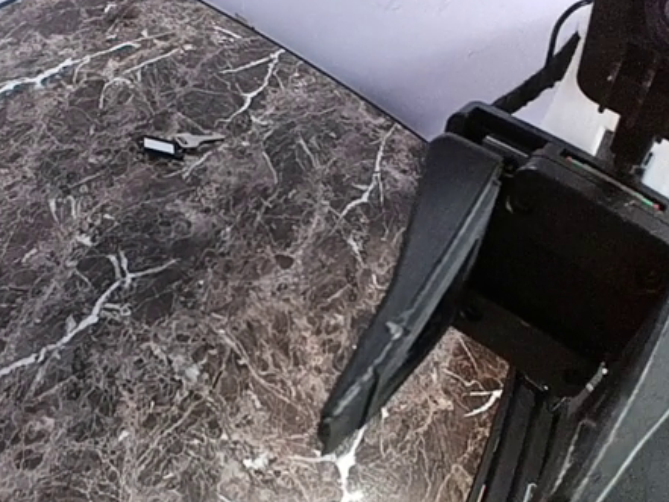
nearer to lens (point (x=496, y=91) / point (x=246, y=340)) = point (x=246, y=340)
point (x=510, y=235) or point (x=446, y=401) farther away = point (x=446, y=401)
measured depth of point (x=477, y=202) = 13 cm
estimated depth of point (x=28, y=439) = 28 cm
